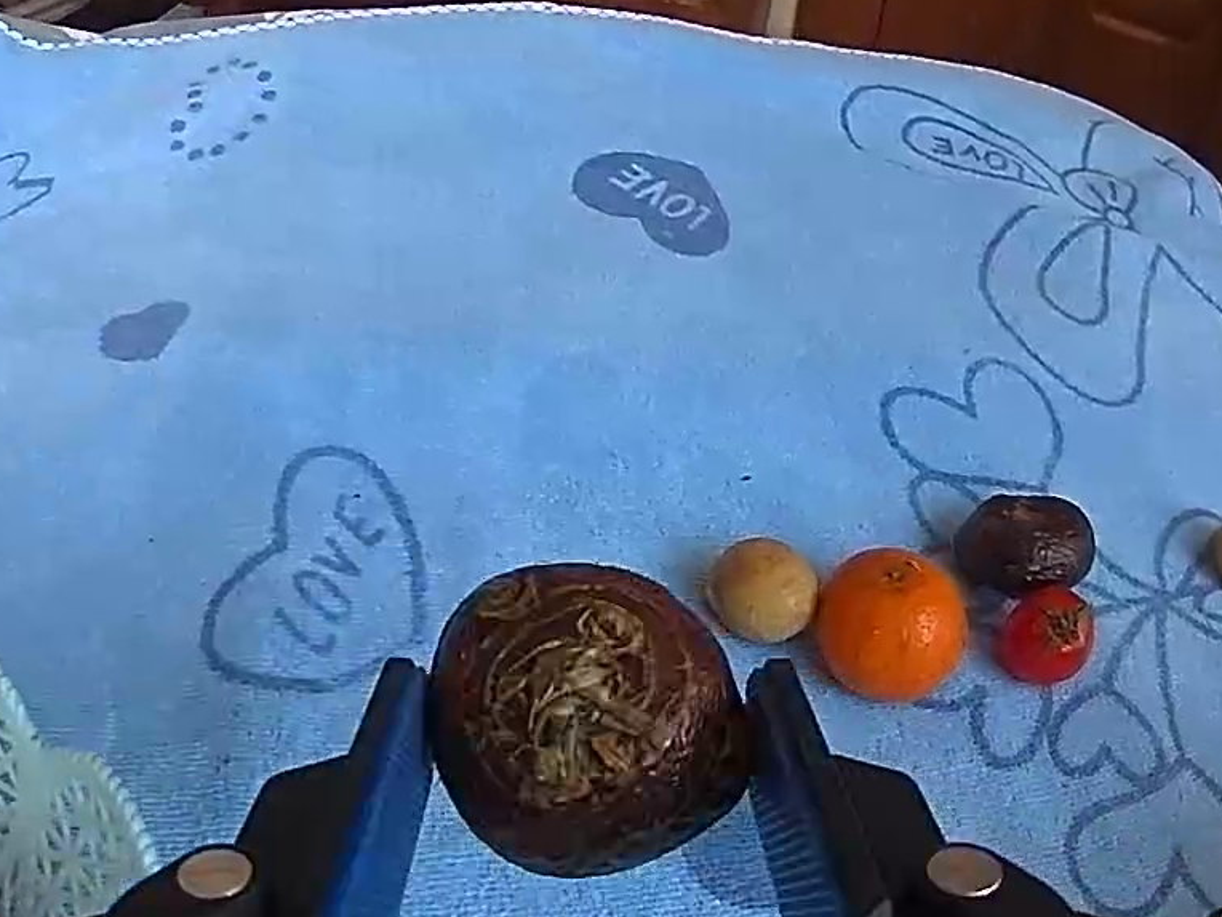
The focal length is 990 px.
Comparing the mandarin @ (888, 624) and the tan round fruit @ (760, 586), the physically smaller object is the tan round fruit.
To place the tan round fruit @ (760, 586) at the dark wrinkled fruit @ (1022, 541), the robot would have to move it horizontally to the right in the image.
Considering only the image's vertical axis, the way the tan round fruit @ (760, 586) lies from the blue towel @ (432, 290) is down.
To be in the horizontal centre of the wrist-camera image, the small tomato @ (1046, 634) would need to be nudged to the left.
